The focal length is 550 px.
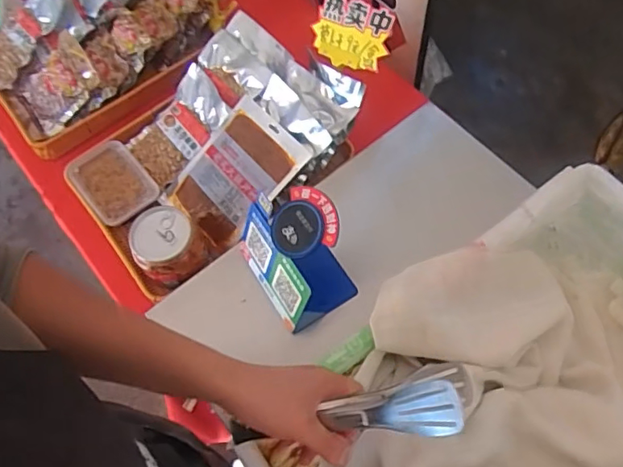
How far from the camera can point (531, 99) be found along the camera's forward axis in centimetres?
208.6

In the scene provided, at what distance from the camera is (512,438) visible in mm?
650

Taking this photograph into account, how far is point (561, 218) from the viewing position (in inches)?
32.67

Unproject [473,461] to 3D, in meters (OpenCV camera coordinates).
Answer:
(0.163, 0.231, 0.552)

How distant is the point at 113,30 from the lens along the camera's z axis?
1.136 meters

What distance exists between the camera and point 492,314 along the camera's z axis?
26.41 inches

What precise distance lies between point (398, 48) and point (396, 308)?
0.698 metres

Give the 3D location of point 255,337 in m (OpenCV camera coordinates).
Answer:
(-0.086, 0.158, 0.830)

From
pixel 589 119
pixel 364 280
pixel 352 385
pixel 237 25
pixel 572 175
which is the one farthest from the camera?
pixel 589 119

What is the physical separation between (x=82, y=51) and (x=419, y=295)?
2.842ft

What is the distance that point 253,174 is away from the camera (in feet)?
3.112

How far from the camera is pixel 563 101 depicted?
6.725 feet

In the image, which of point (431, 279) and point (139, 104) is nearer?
point (431, 279)

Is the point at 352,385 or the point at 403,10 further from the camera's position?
the point at 403,10

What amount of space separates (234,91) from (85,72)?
0.332m

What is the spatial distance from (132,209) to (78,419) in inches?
25.20

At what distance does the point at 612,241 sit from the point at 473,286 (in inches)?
10.16

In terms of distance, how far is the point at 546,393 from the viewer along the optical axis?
67.1 centimetres

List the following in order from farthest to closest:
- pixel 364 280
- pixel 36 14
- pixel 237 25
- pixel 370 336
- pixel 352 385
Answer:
pixel 36 14, pixel 237 25, pixel 364 280, pixel 370 336, pixel 352 385

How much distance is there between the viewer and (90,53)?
1.131m

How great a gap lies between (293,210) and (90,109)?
0.606 meters

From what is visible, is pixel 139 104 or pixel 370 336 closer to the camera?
pixel 370 336

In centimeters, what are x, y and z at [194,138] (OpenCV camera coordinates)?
(-22.0, -17.8, 102.8)
